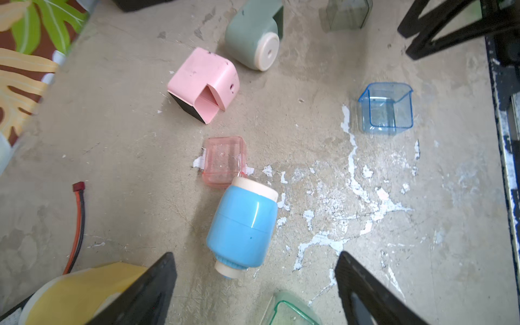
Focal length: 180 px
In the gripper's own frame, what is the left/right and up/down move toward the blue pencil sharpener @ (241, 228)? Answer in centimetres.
Left 1.4 centimetres, then down 2.8 centimetres
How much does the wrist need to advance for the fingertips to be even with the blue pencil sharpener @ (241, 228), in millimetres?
49 millimetres
